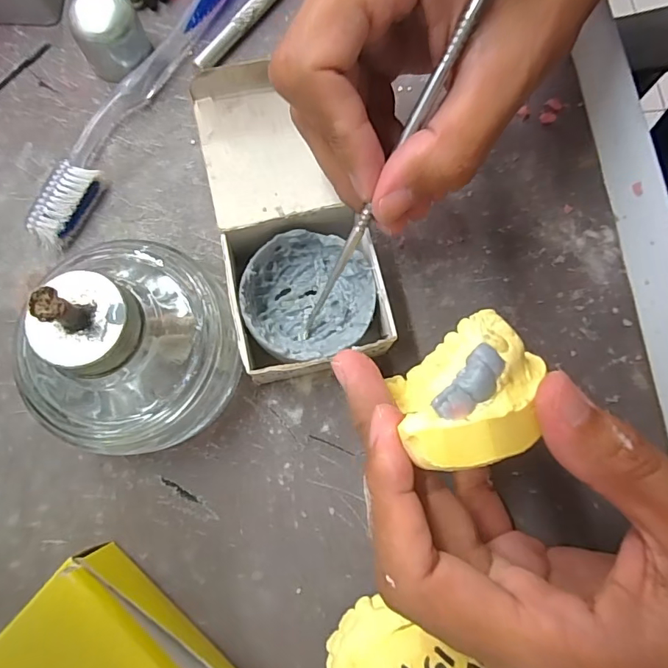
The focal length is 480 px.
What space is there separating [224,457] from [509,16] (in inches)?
6.95

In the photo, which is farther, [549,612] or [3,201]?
[3,201]

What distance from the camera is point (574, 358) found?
20.3 centimetres

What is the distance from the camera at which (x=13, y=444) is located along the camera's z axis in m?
0.186

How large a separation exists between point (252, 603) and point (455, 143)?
17.4 centimetres

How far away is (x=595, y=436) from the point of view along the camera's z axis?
0.126 meters

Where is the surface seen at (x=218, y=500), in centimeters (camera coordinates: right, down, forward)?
(-4.6, 6.5, 18.6)

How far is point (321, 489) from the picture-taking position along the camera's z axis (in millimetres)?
188

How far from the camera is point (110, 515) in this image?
18.3 centimetres

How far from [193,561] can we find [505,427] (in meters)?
0.128

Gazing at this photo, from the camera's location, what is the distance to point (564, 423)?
12.6 cm

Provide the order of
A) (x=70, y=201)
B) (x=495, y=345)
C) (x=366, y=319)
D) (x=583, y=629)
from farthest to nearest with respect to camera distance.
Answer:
(x=70, y=201) > (x=366, y=319) > (x=495, y=345) > (x=583, y=629)

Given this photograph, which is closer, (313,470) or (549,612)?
(549,612)

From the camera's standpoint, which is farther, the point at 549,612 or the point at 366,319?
the point at 366,319

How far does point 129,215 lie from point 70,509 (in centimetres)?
12.4

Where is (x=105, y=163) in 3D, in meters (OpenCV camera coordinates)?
(-0.106, -0.079, 0.213)

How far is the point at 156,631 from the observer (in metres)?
0.149

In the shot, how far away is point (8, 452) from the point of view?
0.185 m

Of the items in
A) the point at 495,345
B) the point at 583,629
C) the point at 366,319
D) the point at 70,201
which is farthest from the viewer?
the point at 70,201

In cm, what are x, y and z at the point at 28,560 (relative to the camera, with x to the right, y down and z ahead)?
(-11.6, 8.6, 17.8)

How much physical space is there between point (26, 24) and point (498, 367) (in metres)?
0.273

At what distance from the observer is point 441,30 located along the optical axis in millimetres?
137

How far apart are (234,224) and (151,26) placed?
5.48 inches
